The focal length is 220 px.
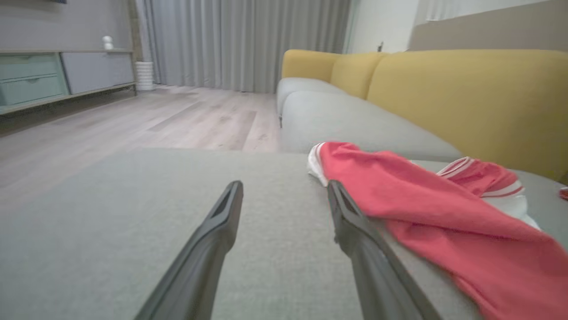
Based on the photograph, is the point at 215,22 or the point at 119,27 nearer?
the point at 119,27

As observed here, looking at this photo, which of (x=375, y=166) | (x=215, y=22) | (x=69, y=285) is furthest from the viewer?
(x=215, y=22)

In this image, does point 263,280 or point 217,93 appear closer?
point 263,280

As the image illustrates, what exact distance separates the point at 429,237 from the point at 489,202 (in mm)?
138

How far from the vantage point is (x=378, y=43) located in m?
2.18

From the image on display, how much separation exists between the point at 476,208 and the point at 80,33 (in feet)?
10.54

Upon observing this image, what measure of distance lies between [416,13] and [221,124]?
69.05 inches

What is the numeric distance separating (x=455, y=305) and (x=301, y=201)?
187 mm

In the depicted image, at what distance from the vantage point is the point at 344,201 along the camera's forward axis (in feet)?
0.31

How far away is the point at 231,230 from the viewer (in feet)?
0.27

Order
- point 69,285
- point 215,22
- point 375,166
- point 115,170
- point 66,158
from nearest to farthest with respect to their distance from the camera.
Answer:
point 69,285 → point 375,166 → point 115,170 → point 66,158 → point 215,22

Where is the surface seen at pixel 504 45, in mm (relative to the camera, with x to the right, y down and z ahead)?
(995, -566, 922)

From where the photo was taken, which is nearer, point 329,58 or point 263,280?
point 263,280

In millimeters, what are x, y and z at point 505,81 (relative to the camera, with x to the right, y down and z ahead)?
(680, -272, 633)

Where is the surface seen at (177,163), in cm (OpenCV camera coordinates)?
(-18.7, -1.1, 37.7)

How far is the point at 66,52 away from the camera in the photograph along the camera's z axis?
158.2cm

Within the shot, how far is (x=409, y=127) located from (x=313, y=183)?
705 mm

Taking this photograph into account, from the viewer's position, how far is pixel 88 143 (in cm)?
128.8

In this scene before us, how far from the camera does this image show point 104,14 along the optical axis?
7.564 feet

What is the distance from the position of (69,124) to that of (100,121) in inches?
7.63

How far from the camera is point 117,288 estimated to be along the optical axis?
0.18 metres

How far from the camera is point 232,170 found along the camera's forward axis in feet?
1.19

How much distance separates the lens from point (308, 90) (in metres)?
1.65
